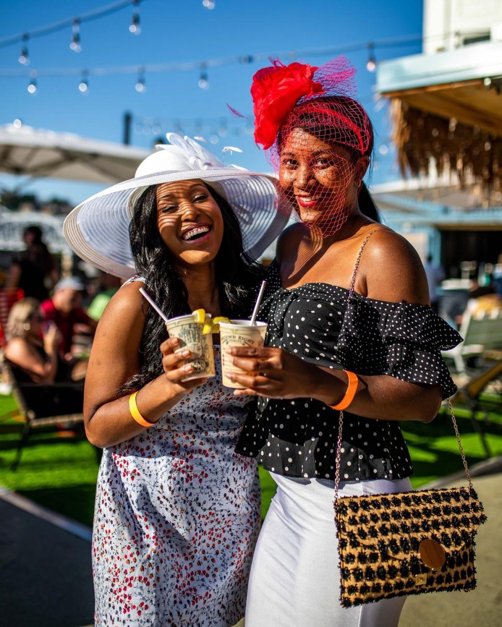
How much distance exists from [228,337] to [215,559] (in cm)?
91

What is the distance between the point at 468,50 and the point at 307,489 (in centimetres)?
332

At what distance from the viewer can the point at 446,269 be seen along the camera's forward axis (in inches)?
960

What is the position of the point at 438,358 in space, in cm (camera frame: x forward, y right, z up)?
(168, 54, -13)

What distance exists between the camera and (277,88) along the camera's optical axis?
1938 millimetres

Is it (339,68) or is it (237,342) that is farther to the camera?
(339,68)

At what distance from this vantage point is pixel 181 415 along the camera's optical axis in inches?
75.5

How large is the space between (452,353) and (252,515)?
21.0ft

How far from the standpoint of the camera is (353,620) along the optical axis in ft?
5.40

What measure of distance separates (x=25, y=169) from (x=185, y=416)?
34.0 feet

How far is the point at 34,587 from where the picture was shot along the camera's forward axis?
3.26m

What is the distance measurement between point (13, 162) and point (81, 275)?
20.5 ft

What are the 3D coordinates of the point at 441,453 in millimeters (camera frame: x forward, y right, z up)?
(5707, 1860, -1370)

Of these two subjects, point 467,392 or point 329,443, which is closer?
point 329,443

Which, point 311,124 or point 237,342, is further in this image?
point 311,124

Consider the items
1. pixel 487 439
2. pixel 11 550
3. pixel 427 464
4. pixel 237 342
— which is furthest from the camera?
pixel 487 439

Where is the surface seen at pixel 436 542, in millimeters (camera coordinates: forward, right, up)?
(1624, 515, -637)

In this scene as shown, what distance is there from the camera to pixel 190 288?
2.10 m

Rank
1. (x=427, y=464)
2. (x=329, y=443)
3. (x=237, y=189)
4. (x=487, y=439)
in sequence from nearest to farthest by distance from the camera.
(x=329, y=443)
(x=237, y=189)
(x=427, y=464)
(x=487, y=439)

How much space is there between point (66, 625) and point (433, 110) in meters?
4.45

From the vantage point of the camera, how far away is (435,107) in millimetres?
4730

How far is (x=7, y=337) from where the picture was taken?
238 inches

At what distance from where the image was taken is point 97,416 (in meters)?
1.82
